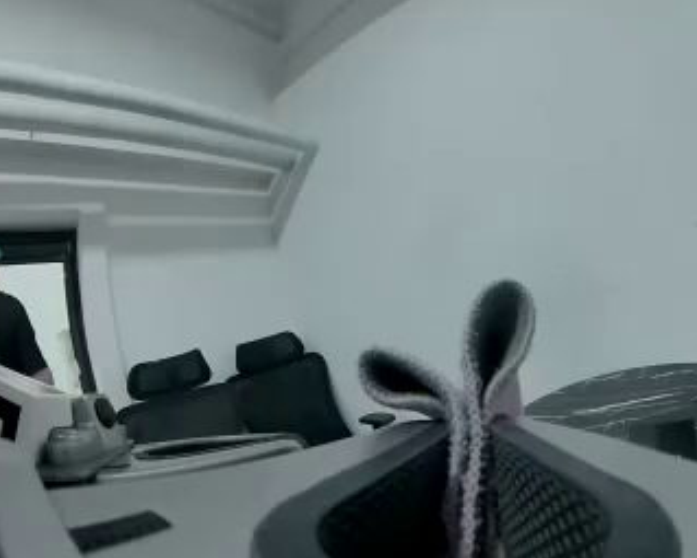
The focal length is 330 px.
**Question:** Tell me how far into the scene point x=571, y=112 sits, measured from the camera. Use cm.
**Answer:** Estimated at 88.5 cm.

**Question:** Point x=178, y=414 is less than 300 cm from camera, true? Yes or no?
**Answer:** Yes

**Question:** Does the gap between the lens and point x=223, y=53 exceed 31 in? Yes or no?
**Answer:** Yes

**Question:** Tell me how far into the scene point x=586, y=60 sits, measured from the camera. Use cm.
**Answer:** I'd estimate 81.7 cm.

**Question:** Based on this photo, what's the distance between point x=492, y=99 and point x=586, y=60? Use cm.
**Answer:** 39.2 cm or so.

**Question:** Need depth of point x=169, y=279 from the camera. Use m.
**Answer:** 1.638 m, roughly.

